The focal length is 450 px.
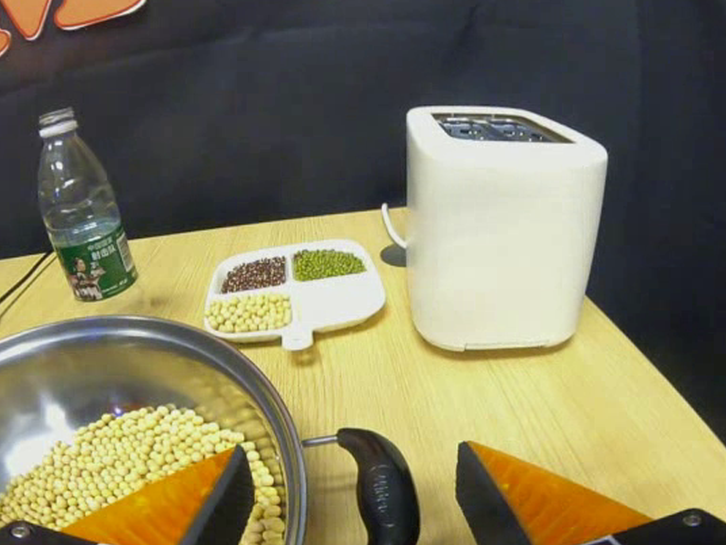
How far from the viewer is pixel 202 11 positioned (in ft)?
1.531

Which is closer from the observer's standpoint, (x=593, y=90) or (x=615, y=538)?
(x=615, y=538)

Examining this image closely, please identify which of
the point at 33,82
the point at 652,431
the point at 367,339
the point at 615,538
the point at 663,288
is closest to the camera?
the point at 615,538

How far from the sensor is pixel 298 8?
1.597 ft

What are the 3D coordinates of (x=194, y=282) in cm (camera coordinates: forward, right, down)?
(42.9, -17.6, 1.2)

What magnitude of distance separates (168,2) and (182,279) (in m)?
0.447

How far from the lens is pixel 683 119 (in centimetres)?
48.9

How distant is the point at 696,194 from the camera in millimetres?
507

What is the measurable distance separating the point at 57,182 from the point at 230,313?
0.181m

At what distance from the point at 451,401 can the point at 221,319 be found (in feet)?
0.630

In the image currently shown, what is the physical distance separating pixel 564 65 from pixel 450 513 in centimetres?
67.1

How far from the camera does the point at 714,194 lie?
0.477 metres

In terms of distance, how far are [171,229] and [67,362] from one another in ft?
1.466

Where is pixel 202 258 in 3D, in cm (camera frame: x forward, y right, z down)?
(47.9, -18.6, -1.8)

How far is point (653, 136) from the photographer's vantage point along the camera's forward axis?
0.549m

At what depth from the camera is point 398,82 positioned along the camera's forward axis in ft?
1.837

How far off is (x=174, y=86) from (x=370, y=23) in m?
0.296

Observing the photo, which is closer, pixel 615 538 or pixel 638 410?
pixel 615 538

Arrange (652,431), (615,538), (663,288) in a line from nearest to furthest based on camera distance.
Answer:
(615,538), (652,431), (663,288)

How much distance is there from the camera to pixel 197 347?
21.3cm

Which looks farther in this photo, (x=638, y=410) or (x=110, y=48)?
(x=110, y=48)

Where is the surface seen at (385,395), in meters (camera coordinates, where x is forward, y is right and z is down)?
(0.268, 0.015, 0.089)

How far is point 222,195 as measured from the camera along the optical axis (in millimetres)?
620
